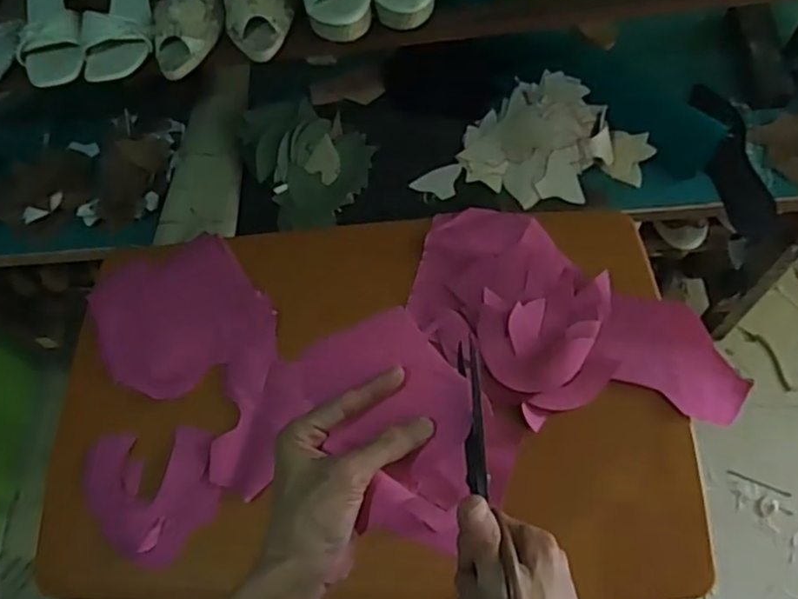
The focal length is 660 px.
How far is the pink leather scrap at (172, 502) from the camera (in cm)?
77.5
